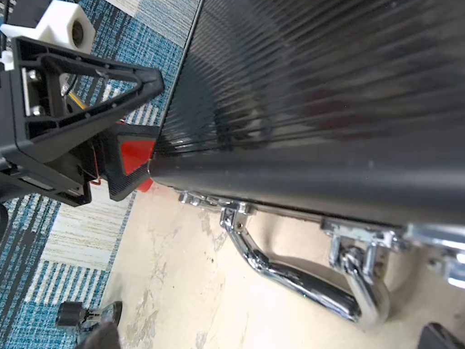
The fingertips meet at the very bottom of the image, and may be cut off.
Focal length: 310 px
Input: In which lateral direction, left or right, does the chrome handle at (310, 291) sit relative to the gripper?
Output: Right
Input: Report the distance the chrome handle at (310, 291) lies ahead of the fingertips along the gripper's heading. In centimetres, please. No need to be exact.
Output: About 5 cm
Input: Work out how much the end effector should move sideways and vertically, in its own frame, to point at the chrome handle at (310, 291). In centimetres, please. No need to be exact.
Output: Right: 2 cm, then down: 3 cm
